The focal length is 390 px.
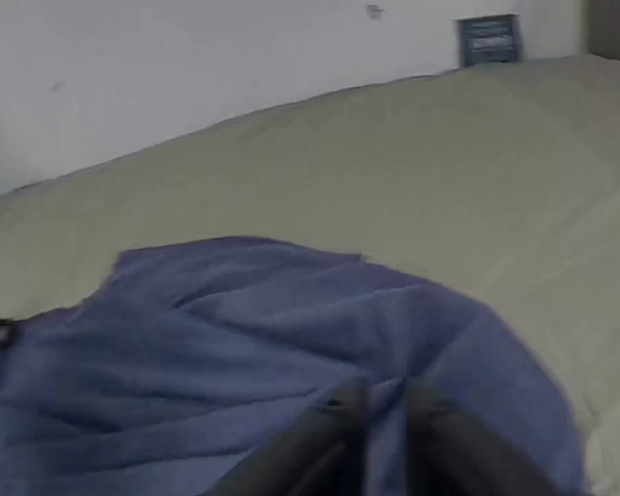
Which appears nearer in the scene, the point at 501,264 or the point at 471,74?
the point at 501,264

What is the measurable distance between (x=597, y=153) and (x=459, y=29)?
663mm

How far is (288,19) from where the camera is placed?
89.9 centimetres

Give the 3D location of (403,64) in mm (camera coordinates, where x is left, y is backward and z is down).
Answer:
(-242, -956, -500)

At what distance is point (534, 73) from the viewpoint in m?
0.73

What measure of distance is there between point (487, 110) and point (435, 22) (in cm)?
43.3

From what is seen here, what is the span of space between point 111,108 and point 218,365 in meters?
1.04

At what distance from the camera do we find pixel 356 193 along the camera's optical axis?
523 mm

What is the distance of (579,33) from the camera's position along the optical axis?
807mm

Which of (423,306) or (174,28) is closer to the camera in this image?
(423,306)

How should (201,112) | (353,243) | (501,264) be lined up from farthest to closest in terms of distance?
(201,112) → (353,243) → (501,264)

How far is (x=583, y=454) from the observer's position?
0.20m

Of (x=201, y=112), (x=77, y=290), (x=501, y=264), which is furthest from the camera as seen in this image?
(x=201, y=112)

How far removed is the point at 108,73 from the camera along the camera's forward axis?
0.99 metres

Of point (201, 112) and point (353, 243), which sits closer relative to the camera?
point (353, 243)

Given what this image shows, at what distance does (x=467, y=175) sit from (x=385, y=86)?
0.52 m

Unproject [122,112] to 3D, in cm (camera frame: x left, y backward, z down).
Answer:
(58.2, -106.1, -38.7)

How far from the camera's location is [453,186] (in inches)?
18.41

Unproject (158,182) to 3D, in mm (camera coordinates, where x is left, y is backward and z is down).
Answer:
(319, -774, -128)

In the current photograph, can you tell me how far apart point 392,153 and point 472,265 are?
0.938ft

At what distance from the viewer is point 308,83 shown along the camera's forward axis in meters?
1.00

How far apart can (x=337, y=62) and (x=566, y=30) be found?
0.69 meters

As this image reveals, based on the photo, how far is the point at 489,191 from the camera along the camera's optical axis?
0.44 m
